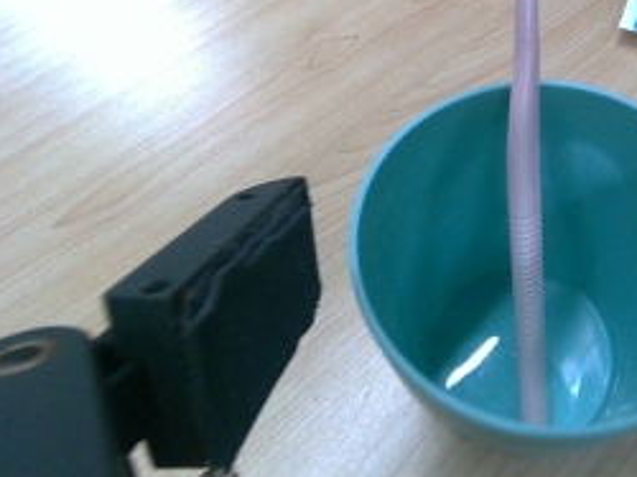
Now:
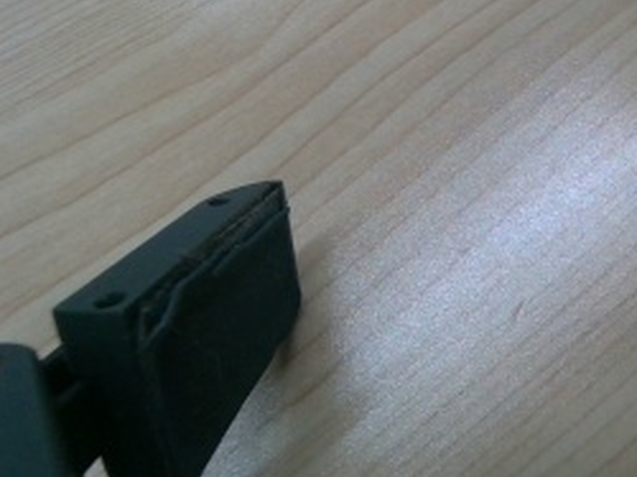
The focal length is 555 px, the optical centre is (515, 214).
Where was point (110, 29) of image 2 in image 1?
out of view
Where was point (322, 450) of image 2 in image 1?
out of view
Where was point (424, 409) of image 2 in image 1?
out of view
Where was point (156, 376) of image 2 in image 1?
on the gripper
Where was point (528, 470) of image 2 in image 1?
out of view
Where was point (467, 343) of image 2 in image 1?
out of view
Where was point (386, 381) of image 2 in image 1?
out of view
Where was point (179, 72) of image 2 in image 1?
out of view
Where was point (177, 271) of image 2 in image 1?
on the gripper
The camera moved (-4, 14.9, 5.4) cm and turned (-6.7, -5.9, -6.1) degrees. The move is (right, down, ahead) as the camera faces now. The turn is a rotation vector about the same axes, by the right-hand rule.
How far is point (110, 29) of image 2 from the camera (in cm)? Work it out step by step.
Same point in image 1: out of view, so can't triangulate
Estimated depth ≈ 12.1 cm
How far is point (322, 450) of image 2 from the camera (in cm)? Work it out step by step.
Same point in image 1: out of view, so can't triangulate
Estimated depth ≈ 8.9 cm
